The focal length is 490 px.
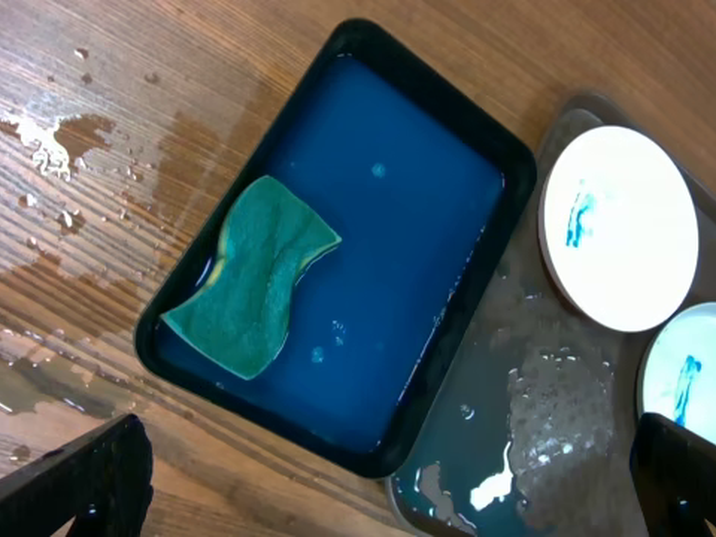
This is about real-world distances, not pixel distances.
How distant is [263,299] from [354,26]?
20.0cm

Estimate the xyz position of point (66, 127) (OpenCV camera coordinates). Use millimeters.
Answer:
(-177, -86, 307)

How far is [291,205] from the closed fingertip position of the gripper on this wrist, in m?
0.232

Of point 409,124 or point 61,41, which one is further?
point 409,124

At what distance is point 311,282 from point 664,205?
0.344m

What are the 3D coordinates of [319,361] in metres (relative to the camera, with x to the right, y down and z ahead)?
(-0.026, 0.065, 0.340)

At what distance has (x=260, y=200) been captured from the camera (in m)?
0.302

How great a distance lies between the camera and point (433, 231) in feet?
1.228

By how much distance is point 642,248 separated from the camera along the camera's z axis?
17.19 inches

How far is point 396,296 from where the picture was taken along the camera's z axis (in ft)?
1.184

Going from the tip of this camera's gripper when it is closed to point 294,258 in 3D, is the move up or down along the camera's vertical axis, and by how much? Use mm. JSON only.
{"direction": "up", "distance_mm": 40}

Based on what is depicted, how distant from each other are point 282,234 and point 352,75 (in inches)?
5.61

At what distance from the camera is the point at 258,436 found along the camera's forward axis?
32.5 cm

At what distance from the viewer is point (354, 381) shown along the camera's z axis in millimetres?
346

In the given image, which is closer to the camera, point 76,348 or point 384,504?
point 76,348

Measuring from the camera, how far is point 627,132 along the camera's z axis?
420mm

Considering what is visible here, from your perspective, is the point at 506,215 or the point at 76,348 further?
the point at 506,215

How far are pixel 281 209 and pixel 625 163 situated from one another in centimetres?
32.2

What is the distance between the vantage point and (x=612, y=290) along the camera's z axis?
1.380 feet

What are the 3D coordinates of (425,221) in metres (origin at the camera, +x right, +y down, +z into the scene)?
(0.053, -0.036, 0.373)

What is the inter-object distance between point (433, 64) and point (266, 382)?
279 mm

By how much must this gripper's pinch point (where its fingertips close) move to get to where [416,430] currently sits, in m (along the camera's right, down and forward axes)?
(0.037, 0.083, 0.251)

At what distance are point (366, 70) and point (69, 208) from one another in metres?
0.223

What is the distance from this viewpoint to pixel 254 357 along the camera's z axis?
31.1cm

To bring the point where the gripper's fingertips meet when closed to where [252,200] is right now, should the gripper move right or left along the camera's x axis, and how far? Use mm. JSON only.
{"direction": "left", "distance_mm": 69}
